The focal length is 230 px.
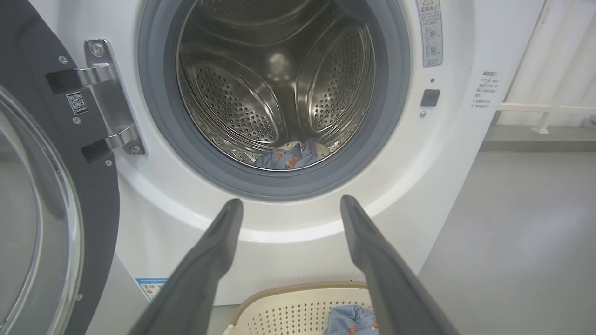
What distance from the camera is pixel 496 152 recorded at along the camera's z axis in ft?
4.148

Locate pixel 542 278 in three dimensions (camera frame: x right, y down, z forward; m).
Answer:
(0.669, 0.266, 0.597)

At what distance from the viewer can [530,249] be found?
679 mm

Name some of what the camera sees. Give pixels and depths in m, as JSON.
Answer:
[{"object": "washing machine door", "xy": [98, 196], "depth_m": 0.247}]

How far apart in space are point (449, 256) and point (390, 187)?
0.455 m

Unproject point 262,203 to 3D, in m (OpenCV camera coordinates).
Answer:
(-0.061, 0.038, 0.380)

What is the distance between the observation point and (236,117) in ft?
2.140

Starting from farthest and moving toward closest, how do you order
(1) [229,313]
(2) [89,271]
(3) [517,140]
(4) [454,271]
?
(3) [517,140]
(4) [454,271]
(1) [229,313]
(2) [89,271]

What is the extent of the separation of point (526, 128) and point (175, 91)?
1.979 meters

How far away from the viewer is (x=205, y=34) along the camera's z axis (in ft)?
1.731

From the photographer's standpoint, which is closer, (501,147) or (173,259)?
(173,259)

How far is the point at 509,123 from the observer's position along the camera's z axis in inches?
58.26

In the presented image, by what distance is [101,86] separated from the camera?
24.6 centimetres

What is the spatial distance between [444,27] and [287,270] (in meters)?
0.449

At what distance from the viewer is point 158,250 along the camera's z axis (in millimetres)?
389

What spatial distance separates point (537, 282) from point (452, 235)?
0.738ft

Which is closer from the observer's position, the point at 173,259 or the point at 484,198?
the point at 173,259

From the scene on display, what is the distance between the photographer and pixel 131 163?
1.040 ft
